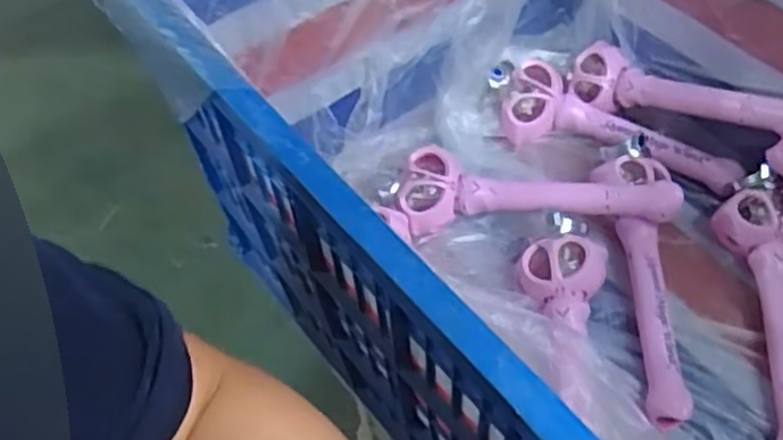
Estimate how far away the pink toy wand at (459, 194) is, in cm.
89.9
